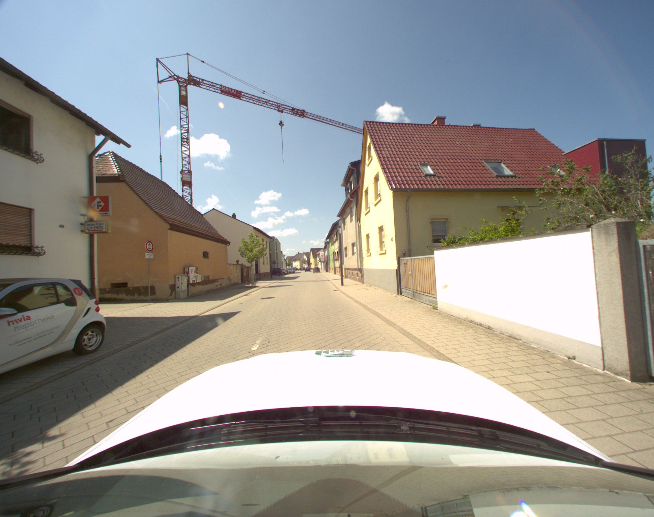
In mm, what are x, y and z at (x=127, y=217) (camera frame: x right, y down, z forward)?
(-11358, -2181, 13595)

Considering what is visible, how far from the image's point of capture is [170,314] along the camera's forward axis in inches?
362

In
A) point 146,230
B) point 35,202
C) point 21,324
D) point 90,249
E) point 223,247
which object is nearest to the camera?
point 21,324

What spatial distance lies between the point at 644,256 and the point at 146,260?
693 inches

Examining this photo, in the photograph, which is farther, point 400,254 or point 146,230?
point 146,230

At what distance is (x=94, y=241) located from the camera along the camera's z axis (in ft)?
29.7

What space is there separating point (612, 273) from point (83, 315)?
338 inches

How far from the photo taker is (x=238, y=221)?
33429 millimetres

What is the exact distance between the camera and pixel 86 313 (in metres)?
4.86

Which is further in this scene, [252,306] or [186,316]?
[252,306]

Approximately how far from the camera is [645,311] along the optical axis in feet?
9.25

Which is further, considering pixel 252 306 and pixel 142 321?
pixel 252 306

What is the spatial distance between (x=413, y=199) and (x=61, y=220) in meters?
13.3

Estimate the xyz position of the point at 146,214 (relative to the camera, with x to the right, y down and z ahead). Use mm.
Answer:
(-10337, -2346, 13699)

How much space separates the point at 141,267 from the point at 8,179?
7681mm

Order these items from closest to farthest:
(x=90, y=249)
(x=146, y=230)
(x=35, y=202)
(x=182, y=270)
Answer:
(x=35, y=202) < (x=90, y=249) < (x=146, y=230) < (x=182, y=270)

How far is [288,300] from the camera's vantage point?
37.5ft

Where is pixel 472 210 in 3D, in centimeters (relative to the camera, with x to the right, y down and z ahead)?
(693, -227, 1206)

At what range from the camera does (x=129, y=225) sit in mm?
13631

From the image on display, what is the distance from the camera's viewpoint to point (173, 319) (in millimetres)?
8126

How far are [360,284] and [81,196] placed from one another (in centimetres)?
1512

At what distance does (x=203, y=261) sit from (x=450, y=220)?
1669cm

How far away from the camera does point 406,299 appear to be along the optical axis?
31.9 ft
